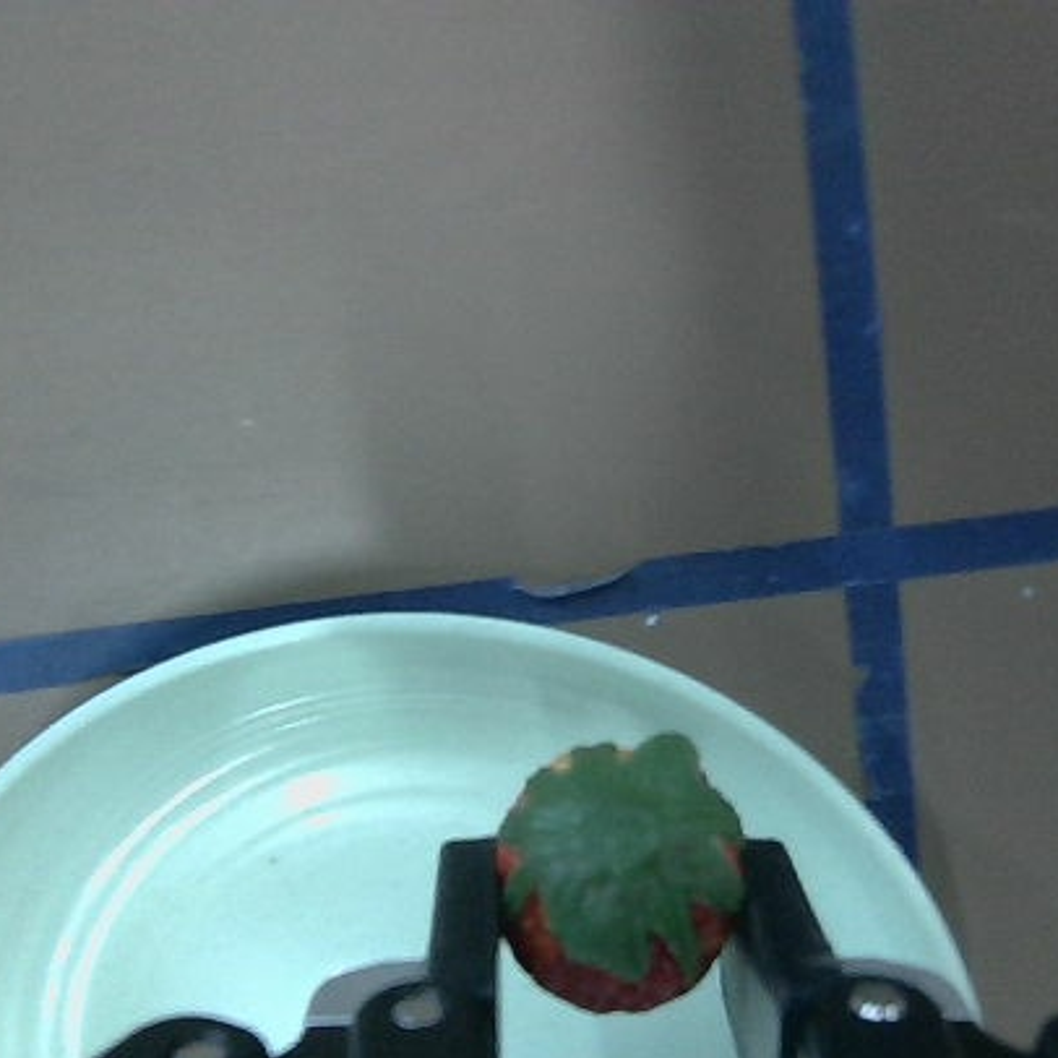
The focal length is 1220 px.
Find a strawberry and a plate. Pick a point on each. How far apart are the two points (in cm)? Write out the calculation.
Strawberry: at (616, 840), depth ≈ 13.8 cm
Plate: at (214, 840), depth ≈ 21.6 cm
Difference across the image ≈ 6.7 cm
Depth difference = 21.6 - 13.8 = 7.8 cm
Distance = √(difference across the image² + depth difference²) = √(6.7² + 7.8²) = 10.3 cm
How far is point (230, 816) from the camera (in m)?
0.21
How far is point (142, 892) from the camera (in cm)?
21.7
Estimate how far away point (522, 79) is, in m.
0.20
